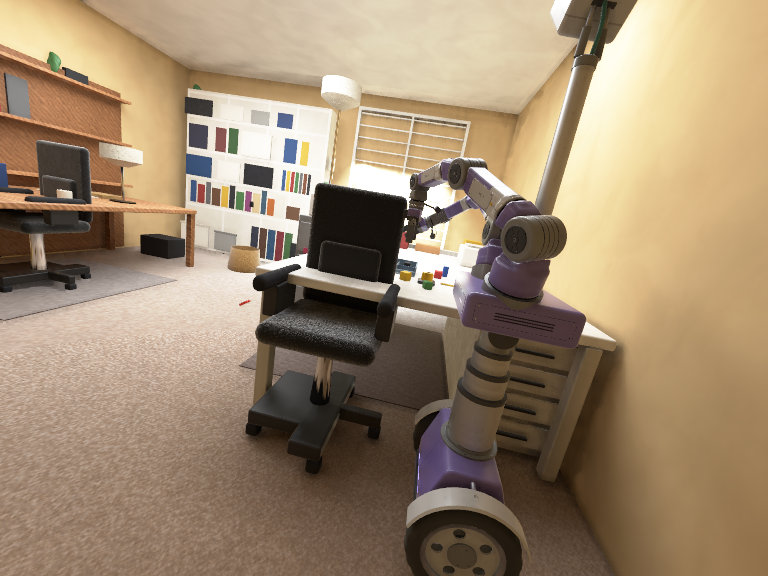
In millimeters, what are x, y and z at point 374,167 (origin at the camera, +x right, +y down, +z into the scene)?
(-144, -1829, 4682)

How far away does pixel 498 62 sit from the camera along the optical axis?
3046 mm

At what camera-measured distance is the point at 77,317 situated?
2195 millimetres

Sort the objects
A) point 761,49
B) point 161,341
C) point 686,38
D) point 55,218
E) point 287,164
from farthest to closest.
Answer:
1. point 287,164
2. point 55,218
3. point 161,341
4. point 686,38
5. point 761,49

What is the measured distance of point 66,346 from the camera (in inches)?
72.38

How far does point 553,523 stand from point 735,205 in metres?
1.297

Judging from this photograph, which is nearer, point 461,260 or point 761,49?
point 761,49

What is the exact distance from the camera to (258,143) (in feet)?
14.756

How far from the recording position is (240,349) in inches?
84.88

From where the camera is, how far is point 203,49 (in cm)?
396.8

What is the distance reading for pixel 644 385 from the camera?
1.130 metres

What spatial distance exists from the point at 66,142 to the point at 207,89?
7.164 ft

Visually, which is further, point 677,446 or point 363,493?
point 363,493

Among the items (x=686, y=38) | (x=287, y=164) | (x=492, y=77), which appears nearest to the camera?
(x=686, y=38)

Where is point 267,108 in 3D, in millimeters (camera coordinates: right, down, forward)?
(-1664, -2563, 4404)

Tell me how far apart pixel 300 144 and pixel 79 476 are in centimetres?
432.2

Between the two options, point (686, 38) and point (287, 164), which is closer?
point (686, 38)

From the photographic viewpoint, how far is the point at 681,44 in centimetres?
130.4

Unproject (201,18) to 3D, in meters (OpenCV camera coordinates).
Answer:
(-1.903, -2.810, 3.216)

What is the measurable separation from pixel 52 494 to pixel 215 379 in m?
0.780

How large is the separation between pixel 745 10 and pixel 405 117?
3.879m

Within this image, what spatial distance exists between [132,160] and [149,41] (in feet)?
7.200

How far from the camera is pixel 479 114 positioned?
4.324m
